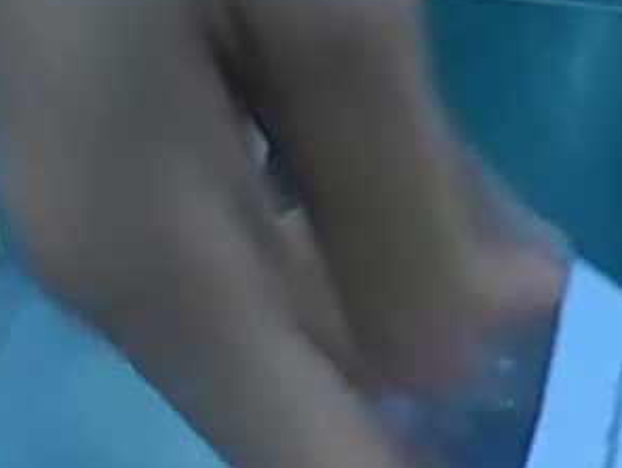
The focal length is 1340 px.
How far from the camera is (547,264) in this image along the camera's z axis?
220 mm

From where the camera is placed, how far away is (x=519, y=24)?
981 mm

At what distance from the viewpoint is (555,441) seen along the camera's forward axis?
0.202 metres

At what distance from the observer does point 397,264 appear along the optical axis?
17.7 centimetres

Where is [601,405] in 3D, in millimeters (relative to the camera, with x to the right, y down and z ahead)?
(45, 27, 209)

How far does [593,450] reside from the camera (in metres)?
0.205

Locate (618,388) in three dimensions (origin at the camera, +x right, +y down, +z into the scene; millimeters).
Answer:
(49, 25, 212)

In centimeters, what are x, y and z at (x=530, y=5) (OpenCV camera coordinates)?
(15.6, -16.2, 97.0)

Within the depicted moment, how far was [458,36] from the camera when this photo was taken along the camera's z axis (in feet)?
3.206

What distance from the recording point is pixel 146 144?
6.27 inches

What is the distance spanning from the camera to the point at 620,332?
0.715 feet

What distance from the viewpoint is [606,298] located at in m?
0.219
